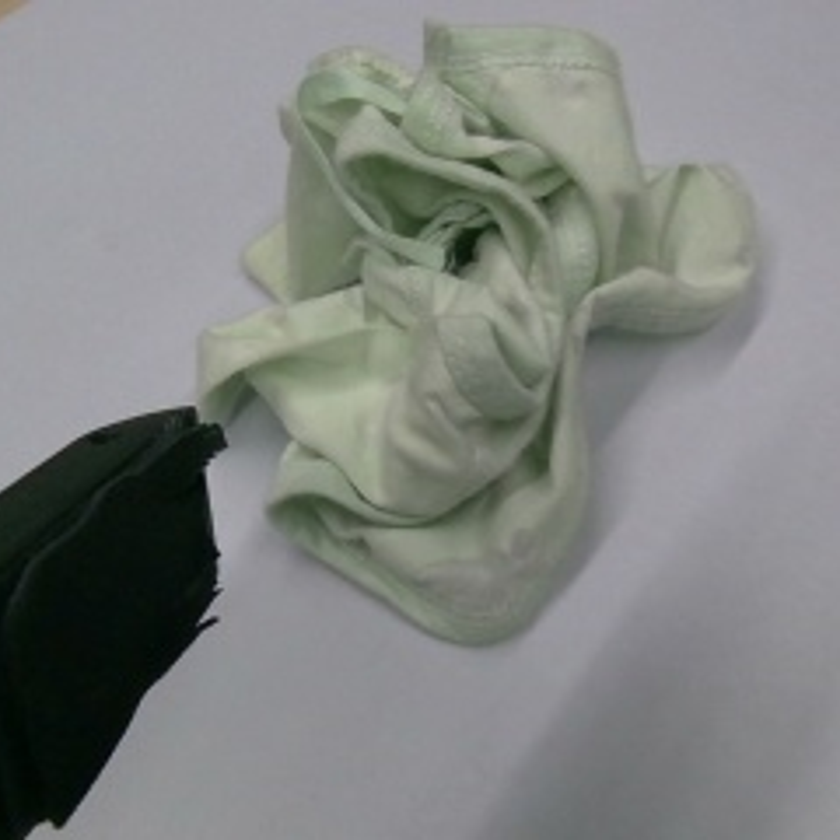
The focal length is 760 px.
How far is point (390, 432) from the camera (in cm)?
15.9
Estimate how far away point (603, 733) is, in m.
0.155
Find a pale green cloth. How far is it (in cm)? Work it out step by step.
Pixel: (484, 236)
Endpoints: (299, 540), (609, 49)
Span in the image = √((609 - 299)² + (540 - 49)²) = 581 px
True span ≈ 13.2 cm
Depth = focal length · true span / span in the image = 760 · 13.2 / 581 = 17.3 cm
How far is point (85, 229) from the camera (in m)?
0.240
